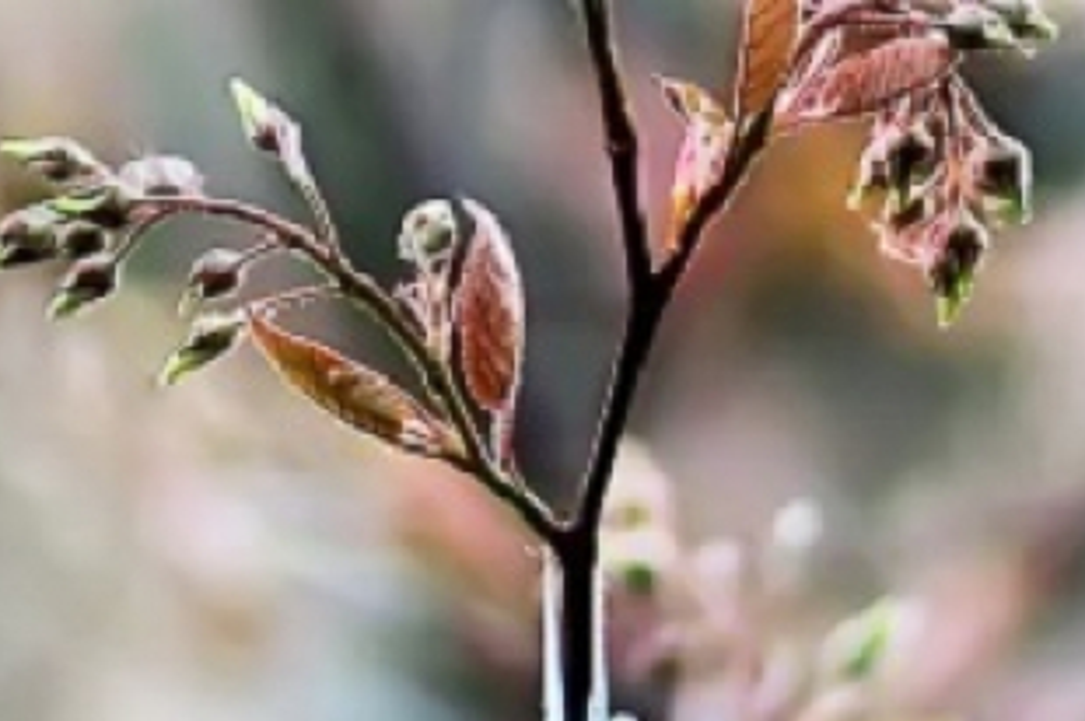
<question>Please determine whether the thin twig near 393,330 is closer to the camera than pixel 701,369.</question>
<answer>yes</answer>
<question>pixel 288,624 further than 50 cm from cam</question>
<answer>yes</answer>
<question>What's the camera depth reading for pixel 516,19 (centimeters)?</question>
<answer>64.4 cm</answer>
